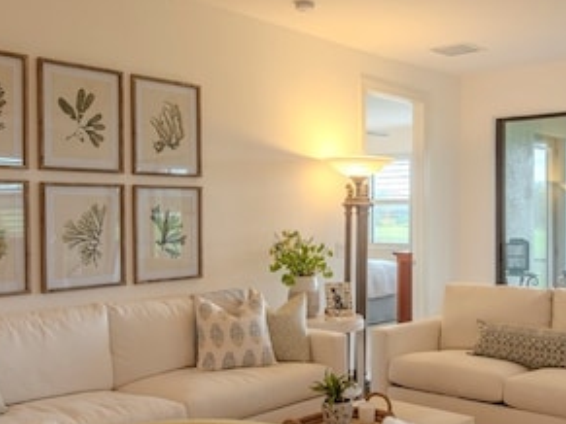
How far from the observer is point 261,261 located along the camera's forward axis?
4.79 meters

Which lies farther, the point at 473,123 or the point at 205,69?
the point at 473,123

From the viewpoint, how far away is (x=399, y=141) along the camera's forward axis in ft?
30.2

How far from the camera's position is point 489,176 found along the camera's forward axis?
6.44m

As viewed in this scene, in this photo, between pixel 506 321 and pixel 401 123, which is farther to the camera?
pixel 401 123

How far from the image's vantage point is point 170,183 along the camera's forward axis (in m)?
4.27

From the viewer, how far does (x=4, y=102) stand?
140 inches

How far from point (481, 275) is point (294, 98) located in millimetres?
2755

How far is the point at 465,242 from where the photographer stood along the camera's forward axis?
6.56m

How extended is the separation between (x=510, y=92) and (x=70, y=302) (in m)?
4.46

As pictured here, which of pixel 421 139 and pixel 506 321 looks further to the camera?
pixel 421 139

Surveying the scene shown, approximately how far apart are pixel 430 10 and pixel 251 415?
278 cm

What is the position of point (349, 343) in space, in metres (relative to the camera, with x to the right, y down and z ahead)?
(0.45, 0.89, 4.51)

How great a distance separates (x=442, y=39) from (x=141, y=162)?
253 cm

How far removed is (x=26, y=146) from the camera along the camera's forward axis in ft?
11.9

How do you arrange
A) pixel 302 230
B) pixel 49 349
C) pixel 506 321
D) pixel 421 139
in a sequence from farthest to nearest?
pixel 421 139, pixel 302 230, pixel 506 321, pixel 49 349

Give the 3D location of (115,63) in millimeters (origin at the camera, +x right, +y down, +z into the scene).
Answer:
(-951, -857, 4026)

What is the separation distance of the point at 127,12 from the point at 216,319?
1.86 meters

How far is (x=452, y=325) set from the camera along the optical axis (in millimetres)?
4367

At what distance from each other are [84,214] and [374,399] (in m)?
1.89

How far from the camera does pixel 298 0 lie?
4264mm

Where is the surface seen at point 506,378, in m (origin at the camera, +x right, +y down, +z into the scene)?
(1.23, 0.91, 3.58)

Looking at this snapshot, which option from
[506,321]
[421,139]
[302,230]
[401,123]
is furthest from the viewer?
[401,123]
